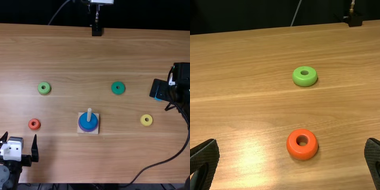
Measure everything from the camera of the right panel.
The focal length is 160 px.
Estimate the distance that separates the point at (377, 23) and the point at (317, 7). Answer in cm. Return JSON.
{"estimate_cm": 22.8}
Estimate the camera's range to the point at (370, 118). Answer in cm. Return JSON.
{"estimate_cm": 25.0}
Distance of the point at (317, 7) from camera < 30 centimetres? Return JSON.
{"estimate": false}
What distance is the point at (371, 127) from the camera at? Answer in cm. Return JSON.
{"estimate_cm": 23.8}
The point at (305, 80) closer than the point at (377, 23)? Return JSON.
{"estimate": true}
How far is the point at (370, 118) located from the point at (248, 52)? Answer in cm. Return JSON.
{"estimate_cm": 35.3}
Could you figure out which of the point at (248, 52) and the point at (239, 92) is farther away? Return JSON.
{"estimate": "point at (248, 52)"}
